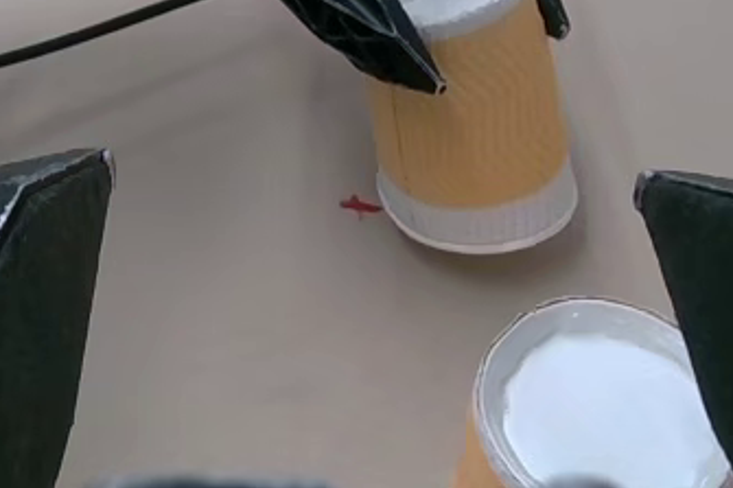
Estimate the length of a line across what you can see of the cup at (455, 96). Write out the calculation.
Actual span ≈ 6.3 cm
Edges: (373, 111), (556, 79)
Span in the image = √((556 - 373)² + (111 - 79)²) = 186 px
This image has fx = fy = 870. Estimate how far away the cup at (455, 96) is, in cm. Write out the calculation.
Depth = focal length × actual span / span in the image = 870 × 6.3 / 186 = 29.5 cm
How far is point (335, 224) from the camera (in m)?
0.336
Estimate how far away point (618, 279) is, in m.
0.296
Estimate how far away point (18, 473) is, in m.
0.069
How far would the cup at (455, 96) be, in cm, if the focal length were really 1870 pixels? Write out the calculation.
Depth = focal length × actual span / span in the image = 1870 × 6.3 / 186 = 63.3 cm
